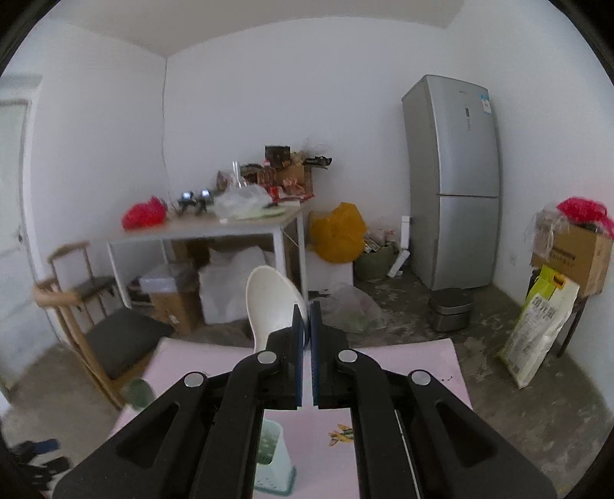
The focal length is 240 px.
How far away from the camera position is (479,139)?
1.187 metres

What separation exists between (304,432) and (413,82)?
2.504m

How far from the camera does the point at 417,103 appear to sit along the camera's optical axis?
4.531 feet

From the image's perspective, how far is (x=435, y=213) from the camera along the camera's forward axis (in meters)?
1.446

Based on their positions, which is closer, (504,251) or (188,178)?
(504,251)

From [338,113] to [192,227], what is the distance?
1.620m

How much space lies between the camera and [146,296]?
1.583 m

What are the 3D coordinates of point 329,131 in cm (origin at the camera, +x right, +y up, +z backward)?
(22.0, 106.1, -185.4)

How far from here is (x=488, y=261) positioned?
1.440 meters

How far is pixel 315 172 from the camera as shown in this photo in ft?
6.435

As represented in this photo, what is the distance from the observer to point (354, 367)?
70 mm

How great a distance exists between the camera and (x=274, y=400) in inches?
2.56

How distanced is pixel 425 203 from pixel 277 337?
5.918ft

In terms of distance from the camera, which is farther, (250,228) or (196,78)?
(196,78)

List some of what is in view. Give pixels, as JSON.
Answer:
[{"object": "rice sack", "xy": [537, 326]}, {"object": "white spoon", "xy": [272, 307]}]

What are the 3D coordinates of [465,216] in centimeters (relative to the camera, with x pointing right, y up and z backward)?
(113.1, 26.1, -136.6)

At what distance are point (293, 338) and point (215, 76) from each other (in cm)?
268.1

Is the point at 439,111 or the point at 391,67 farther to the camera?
the point at 391,67
